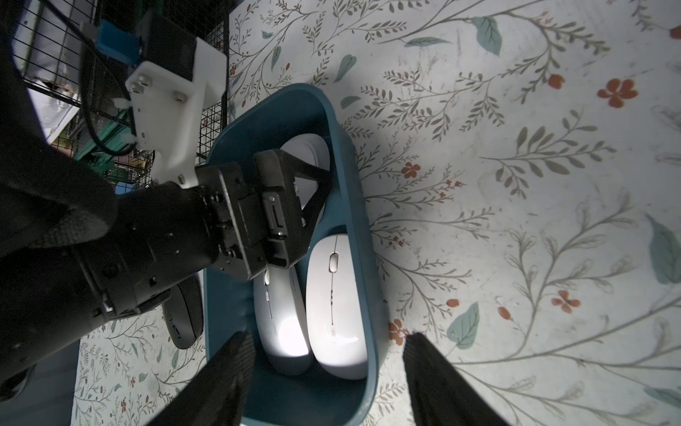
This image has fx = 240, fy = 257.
- please estimate depth for pixel (x=584, y=354)
Tell me briefly.
- It's about 0.141m away.
- Could you tell me how far apart pixel (x=537, y=376) and pixel (x=584, y=354) really are? Tell me briefly.
- About 0.028m, straight-line.
- Pixel (x=466, y=101) is it farther from camera than pixel (x=363, y=16)? Return a boolean.
- false
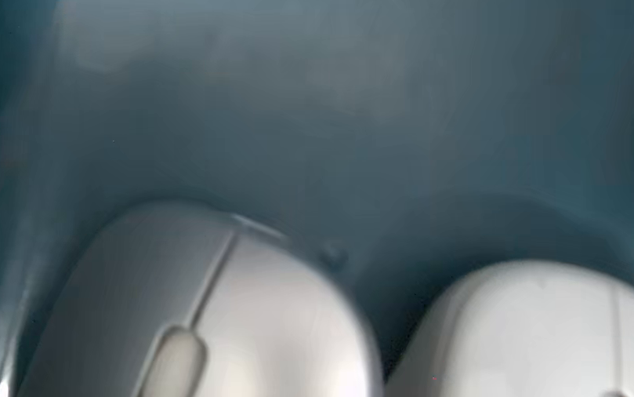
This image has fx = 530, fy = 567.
- please estimate depth for pixel (x=224, y=100)
Tell me briefly.
- It's about 0.102m away.
- Could you tell me how far apart pixel (x=146, y=379) and pixel (x=244, y=84) really are? Tell me briefly.
- About 0.055m, straight-line.
- Pixel (x=525, y=180) is it farther from camera than pixel (x=146, y=379)? Return a boolean.
- true
